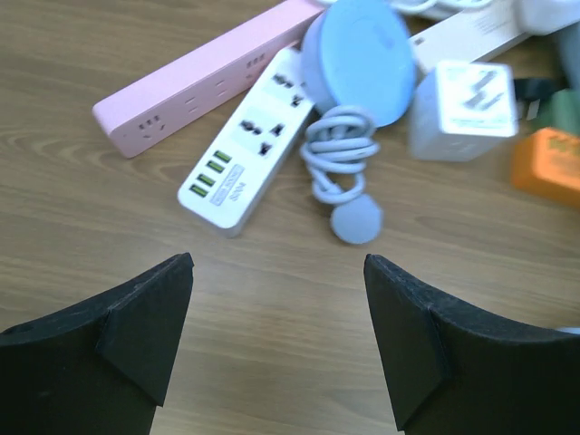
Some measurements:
Query: Would the grey plug make it through a 2 cm-wide passage?
Result: no
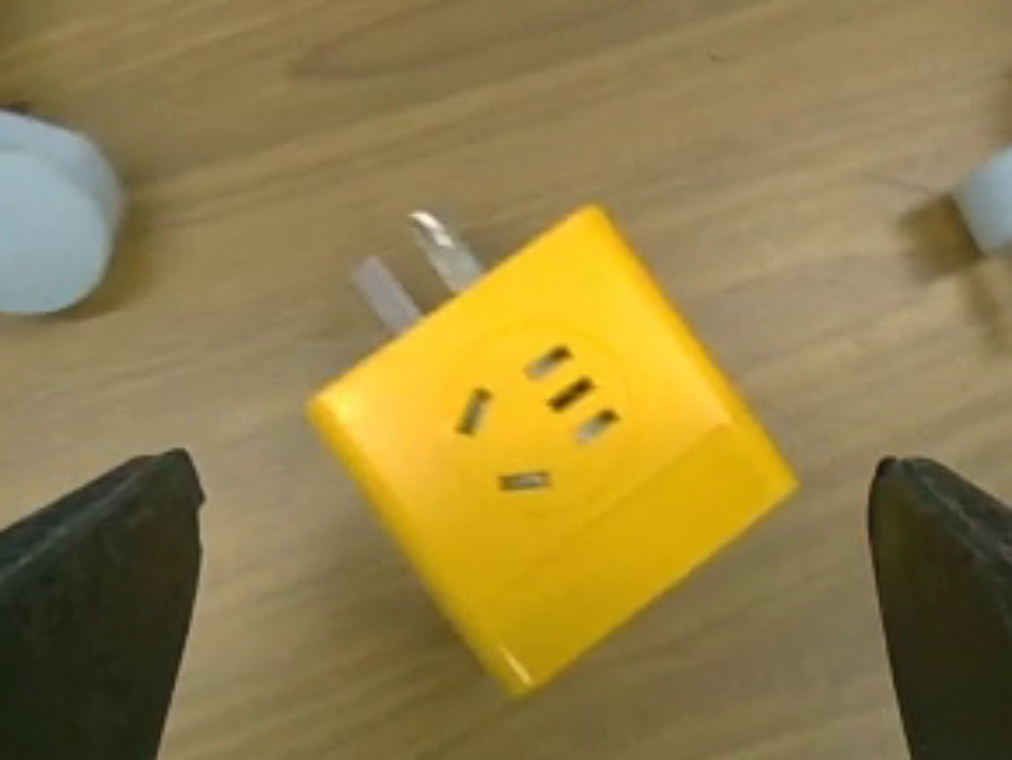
Query: Would the yellow cube adapter make it through a 8 cm-wide passage?
Result: yes
